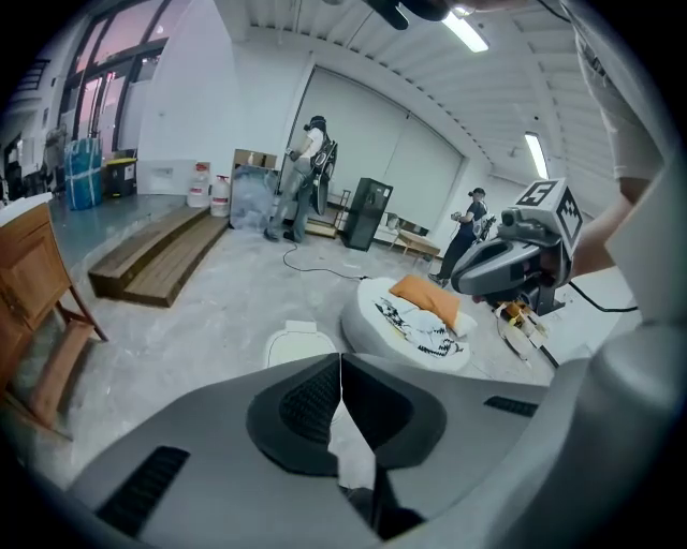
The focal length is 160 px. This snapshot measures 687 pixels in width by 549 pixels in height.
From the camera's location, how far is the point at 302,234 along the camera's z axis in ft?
6.711

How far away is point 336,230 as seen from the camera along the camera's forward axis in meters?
2.642

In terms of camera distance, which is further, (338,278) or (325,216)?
(325,216)

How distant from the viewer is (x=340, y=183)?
2579mm

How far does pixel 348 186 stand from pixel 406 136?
4.980ft

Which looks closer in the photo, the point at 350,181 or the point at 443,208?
the point at 350,181

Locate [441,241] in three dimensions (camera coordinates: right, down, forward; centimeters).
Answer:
(261.5, -92.0, 377.5)

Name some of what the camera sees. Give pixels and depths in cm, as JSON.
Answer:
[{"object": "cushion bed", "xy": [413, 316], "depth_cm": 100.4}, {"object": "trash bin", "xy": [298, 345], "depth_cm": 45.9}]

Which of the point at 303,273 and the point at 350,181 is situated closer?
the point at 303,273

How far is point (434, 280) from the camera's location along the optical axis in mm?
2648

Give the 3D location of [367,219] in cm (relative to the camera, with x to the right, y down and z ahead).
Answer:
(39.5, -86.6, 232.6)

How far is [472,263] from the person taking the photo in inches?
6.47

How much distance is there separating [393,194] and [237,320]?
3.289 metres

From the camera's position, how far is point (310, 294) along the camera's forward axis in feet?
4.265

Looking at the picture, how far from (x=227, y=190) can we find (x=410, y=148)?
3.212 metres

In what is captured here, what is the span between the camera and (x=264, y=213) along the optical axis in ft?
6.072

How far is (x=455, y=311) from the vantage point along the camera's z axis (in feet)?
3.570

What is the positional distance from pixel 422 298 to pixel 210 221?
2.383 m
